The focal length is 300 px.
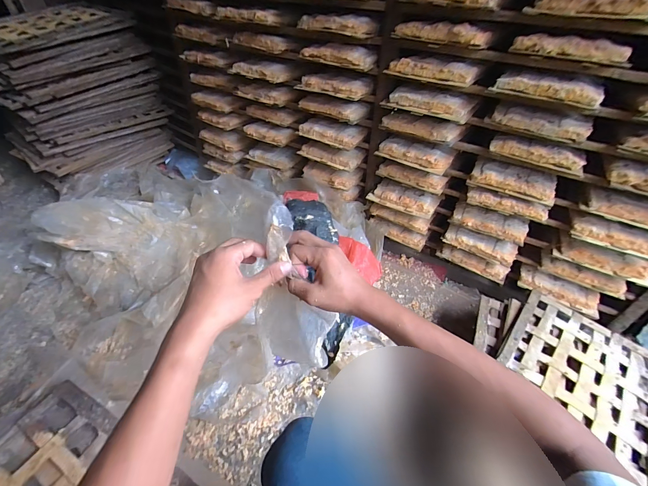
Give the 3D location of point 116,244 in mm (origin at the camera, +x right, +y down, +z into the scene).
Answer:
(-714, 5, 1014)

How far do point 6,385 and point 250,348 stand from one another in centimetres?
81.1

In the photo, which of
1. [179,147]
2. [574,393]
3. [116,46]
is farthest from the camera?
[179,147]

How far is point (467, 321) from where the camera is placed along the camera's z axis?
991 mm

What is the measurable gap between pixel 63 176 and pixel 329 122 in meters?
1.192

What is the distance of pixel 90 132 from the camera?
1.290 metres

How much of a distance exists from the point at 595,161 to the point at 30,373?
165.7 cm

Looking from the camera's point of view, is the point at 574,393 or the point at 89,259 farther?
the point at 89,259

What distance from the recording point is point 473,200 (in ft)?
2.879

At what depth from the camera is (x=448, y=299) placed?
1.047 meters

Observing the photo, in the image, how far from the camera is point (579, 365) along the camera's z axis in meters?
0.742

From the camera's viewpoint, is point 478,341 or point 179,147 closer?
point 478,341

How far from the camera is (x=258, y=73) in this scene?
1.000 m

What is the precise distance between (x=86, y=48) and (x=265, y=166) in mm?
813

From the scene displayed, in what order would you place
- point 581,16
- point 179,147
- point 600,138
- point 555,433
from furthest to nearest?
point 179,147 > point 600,138 > point 581,16 > point 555,433

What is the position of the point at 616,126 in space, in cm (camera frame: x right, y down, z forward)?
(73.2, -29.2, 73.8)

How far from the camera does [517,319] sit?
2.741ft

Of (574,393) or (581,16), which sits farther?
(574,393)

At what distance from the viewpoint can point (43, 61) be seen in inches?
41.98

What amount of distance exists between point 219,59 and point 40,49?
63.3cm

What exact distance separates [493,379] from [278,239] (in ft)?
0.883

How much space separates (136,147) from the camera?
1.476m

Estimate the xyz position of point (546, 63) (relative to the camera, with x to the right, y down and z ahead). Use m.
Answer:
(0.488, -0.394, 0.648)
